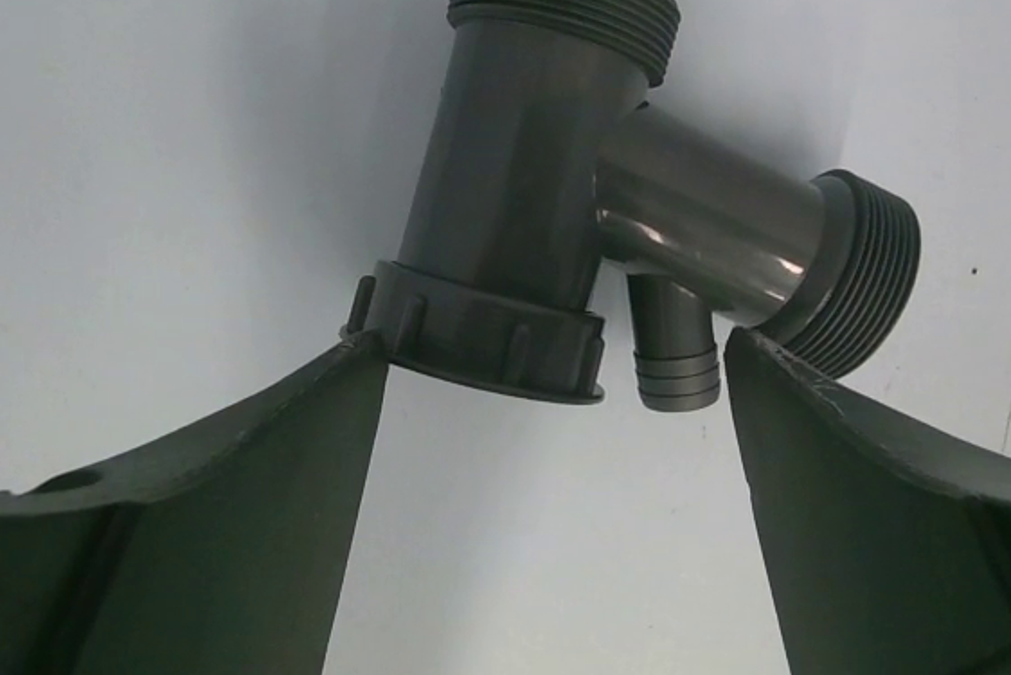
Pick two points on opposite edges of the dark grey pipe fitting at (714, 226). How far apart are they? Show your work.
Actual size ≈ 11.5 cm
Endpoints: (432, 140), (910, 287)
Apparent size = √((910 − 432)² + (287 − 140)²) = 500 px
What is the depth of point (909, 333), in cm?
21.7
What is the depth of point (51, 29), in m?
0.179
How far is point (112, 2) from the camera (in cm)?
18.0
